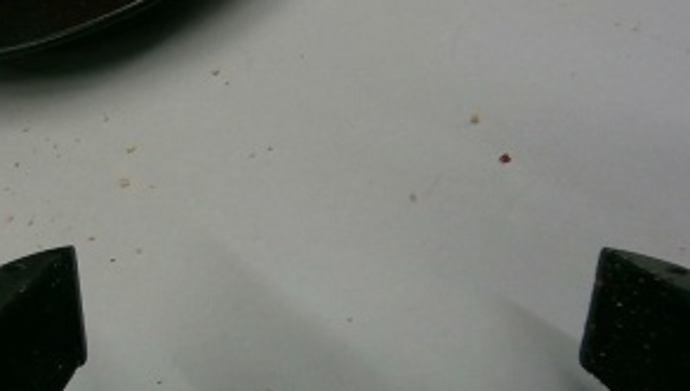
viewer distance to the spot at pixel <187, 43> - 18.2cm
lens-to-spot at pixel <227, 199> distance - 14.0cm
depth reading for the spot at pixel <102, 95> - 17.0cm
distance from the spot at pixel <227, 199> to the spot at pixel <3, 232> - 6.8cm
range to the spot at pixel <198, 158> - 14.9cm
